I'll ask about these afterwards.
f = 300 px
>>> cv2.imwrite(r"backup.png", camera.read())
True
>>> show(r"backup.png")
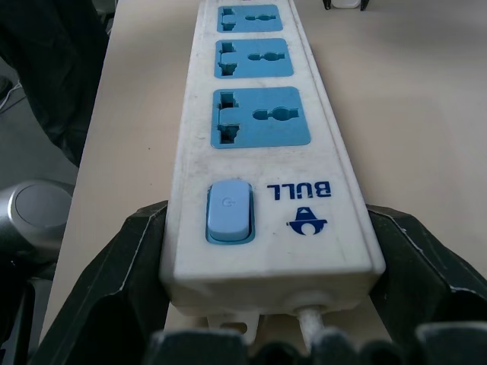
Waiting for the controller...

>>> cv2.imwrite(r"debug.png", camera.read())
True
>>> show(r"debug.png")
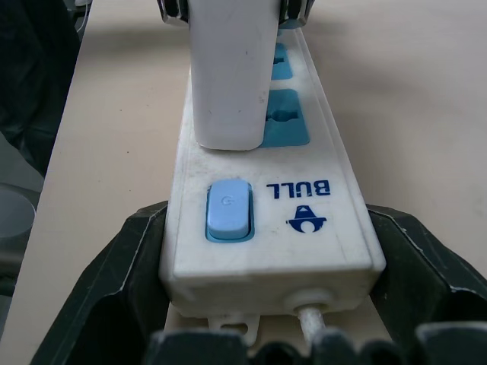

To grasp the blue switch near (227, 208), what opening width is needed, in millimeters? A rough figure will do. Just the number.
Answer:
12
